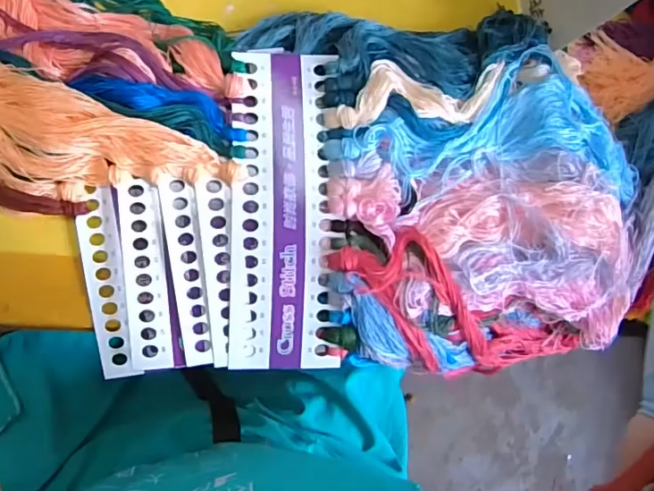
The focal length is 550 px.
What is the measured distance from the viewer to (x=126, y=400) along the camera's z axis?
1.736 feet

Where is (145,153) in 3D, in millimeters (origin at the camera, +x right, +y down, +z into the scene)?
(-132, -67, 382)

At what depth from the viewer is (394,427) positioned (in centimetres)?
57.2

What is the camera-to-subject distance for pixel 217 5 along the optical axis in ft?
1.45

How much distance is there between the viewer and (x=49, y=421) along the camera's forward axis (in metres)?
0.48

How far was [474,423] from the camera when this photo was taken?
1.24 metres

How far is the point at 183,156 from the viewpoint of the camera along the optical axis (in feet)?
1.26

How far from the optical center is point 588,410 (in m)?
1.40

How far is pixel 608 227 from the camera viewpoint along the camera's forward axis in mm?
471

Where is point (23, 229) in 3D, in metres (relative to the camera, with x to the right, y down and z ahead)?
(-0.229, -0.009, 0.374)

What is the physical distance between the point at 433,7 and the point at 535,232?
0.763 feet

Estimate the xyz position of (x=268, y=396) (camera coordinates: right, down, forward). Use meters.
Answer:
(-0.053, 0.152, 0.539)

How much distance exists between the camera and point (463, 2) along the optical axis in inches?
20.14

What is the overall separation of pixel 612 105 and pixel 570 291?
0.23 meters
